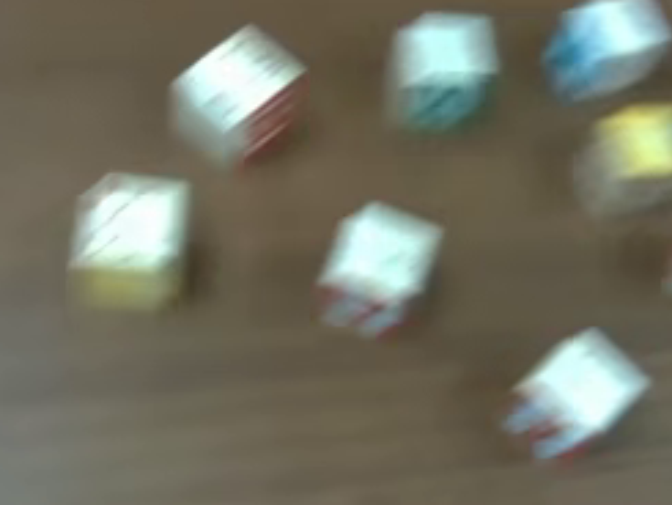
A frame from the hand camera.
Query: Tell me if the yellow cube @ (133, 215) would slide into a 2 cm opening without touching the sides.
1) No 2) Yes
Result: 1
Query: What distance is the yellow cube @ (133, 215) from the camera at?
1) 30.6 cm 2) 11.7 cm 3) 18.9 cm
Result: 1
